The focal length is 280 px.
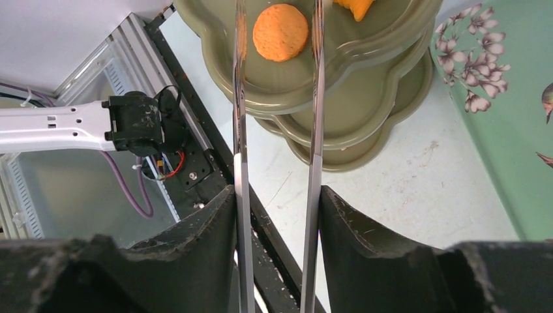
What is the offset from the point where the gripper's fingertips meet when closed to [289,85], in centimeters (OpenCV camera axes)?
(0.8, -6.9, 5.0)

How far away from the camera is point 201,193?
506mm

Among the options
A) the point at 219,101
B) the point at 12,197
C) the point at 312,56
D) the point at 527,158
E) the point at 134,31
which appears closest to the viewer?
the point at 312,56

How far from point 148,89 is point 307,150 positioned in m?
0.361

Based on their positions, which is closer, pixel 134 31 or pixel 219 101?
pixel 219 101

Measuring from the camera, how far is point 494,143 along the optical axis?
0.364 m

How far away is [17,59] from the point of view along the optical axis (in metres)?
0.567

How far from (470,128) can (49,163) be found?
853 millimetres

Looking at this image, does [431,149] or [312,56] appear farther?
[431,149]

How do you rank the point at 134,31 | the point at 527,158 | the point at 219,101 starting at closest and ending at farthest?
the point at 527,158 < the point at 219,101 < the point at 134,31

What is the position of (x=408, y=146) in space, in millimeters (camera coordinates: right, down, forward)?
(187, -15, 403)

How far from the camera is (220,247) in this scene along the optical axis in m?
0.105

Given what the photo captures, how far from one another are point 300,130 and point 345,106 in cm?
5.4

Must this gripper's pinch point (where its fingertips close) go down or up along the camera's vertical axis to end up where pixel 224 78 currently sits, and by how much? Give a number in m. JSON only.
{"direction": "up", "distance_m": 0.075}

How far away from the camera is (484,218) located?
364 mm

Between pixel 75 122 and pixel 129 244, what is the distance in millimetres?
287

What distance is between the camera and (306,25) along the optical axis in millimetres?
200

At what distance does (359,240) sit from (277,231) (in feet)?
1.305

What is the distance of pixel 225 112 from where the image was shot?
0.508 meters

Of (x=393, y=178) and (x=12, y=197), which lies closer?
(x=393, y=178)

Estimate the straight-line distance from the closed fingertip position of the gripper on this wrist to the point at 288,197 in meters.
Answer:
0.312

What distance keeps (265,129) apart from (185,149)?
16.1 cm

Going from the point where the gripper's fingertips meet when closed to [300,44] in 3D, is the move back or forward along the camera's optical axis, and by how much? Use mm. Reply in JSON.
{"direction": "forward", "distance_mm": 50}

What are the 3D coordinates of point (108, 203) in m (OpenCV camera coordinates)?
(-0.357, 0.097, 0.584)

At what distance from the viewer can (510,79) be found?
1.196 ft

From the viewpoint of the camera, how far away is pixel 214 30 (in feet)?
0.705

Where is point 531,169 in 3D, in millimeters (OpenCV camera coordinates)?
(317, 16, 349)
